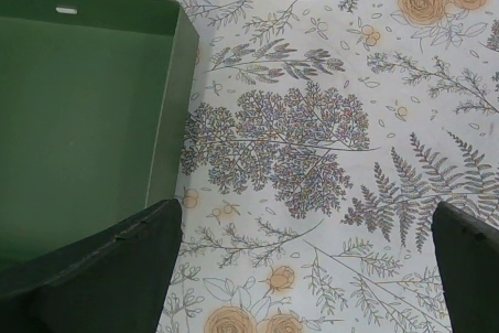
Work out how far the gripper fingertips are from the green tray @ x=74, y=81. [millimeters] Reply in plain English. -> From the fingertips, the distance to the green tray @ x=74, y=81 comes to 277 mm.
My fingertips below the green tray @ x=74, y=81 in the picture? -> Yes.
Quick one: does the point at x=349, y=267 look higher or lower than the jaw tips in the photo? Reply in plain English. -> In the photo, the point at x=349, y=267 appears lower than the jaw tips.
